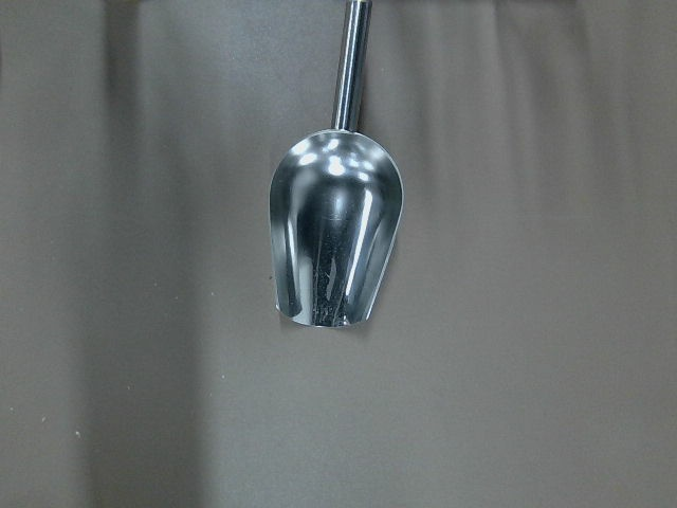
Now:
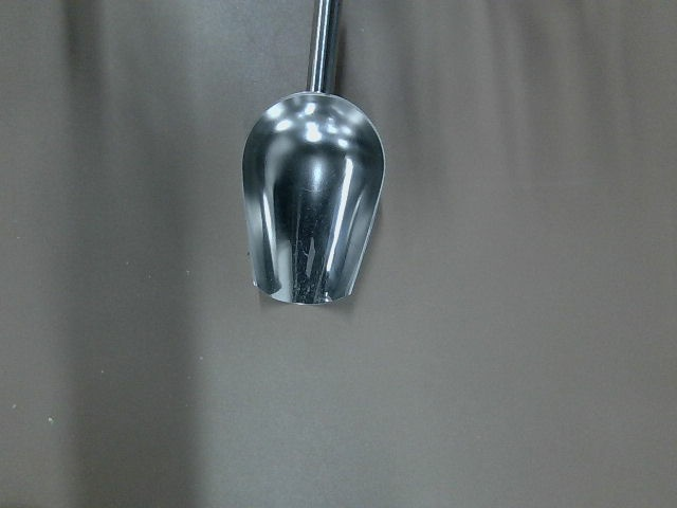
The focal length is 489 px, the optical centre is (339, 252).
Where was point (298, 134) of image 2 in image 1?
[322, 167]
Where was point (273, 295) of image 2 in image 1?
[293, 318]
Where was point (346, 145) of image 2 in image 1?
[366, 178]
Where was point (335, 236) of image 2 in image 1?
[354, 263]
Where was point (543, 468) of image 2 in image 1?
[547, 489]
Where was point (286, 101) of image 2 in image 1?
[312, 137]
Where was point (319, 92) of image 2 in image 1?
[343, 130]
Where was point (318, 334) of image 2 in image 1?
[335, 356]
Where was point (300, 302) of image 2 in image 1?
[319, 325]
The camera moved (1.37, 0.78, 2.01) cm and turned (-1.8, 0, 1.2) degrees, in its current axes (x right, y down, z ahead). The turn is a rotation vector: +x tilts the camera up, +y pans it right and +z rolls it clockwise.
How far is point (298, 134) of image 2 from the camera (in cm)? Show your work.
Match in image 1: (322, 167)
Lens distortion: small
Corrected for the turn = (322, 167) rotated by (1.8, 0, -1.2) degrees = (320, 151)
Disparity in x = 320 - 298 = 22 px
Pixels from centre = 320 - 339 = -19 px
Depth = (focal length · move right - pixels from centre · move ahead) / disparity = (489 · 1.37 - (-19) · 2.01) / 22 = (669.93 - (-38.19)) / 22 = 708.12 / 22 = 32.2 cm
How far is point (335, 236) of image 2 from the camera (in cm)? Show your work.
Match in image 1: (354, 263)
Lens distortion: small
Corrected for the turn = (354, 263) rotated by (1.8, 0, -1.2) degrees = (354, 247)
Disparity in x = 354 - 335 = 19 px
Pixels from centre = 354 - 339 = 15 px
Depth = (focal length · move right - pixels from centre · move ahead) / disparity = (489 · 1.37 - 15 · 2.01) / 19 = (669.93 - 30.15) / 19 = 639.78 / 19 = 33.7 cm
